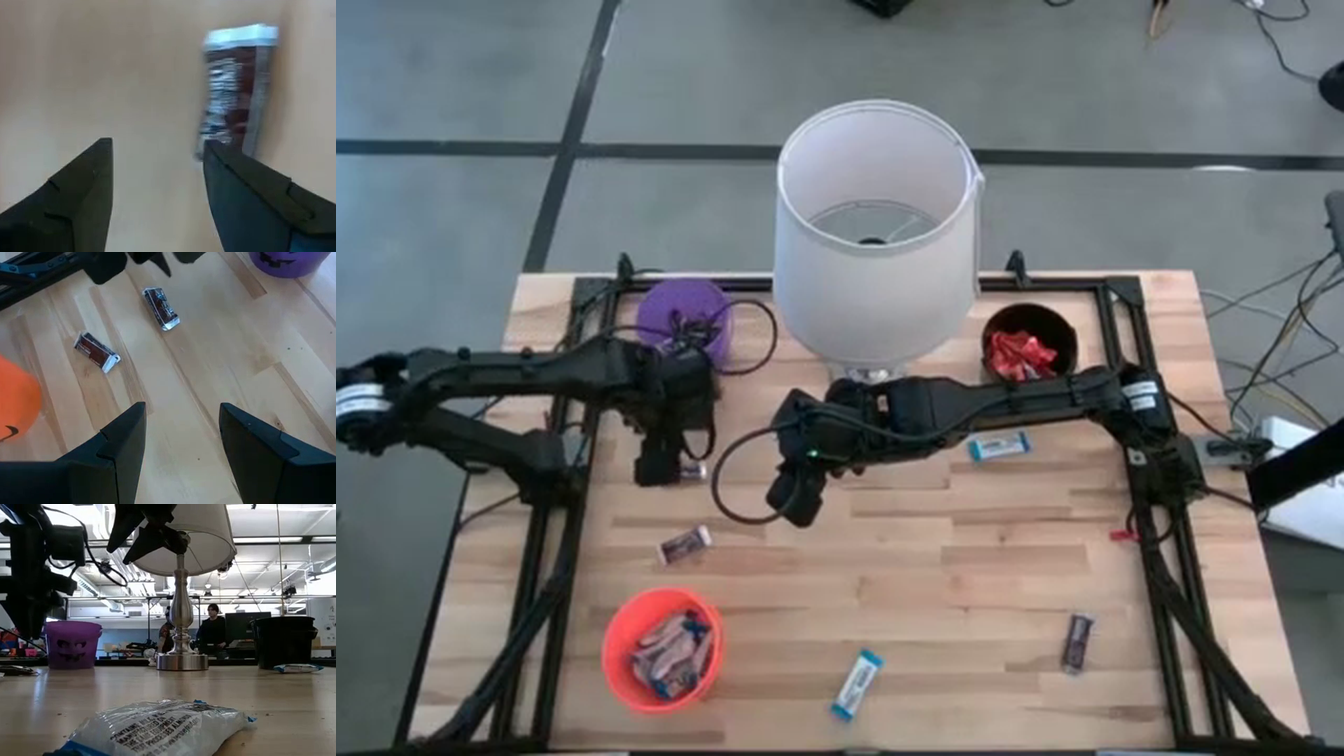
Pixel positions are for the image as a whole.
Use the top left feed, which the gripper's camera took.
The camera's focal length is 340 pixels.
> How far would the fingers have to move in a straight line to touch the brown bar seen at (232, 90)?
Something like 6.1 cm.
